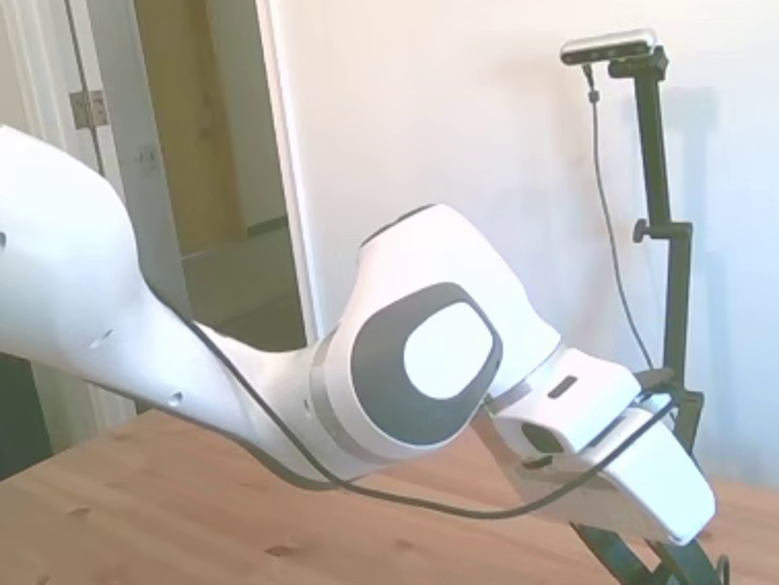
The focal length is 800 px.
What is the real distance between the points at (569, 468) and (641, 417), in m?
0.075
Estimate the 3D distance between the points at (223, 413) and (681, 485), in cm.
28.1
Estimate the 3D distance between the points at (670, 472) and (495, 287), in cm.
15.1
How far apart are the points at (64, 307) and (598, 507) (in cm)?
35.8
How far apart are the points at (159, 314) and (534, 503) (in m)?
0.327
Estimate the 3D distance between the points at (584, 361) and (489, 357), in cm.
8.1
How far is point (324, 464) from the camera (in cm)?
51.3
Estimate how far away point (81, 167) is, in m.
0.408
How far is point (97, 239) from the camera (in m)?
0.396
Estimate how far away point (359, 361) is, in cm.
45.3
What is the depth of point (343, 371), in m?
0.458
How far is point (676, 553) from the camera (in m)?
0.498
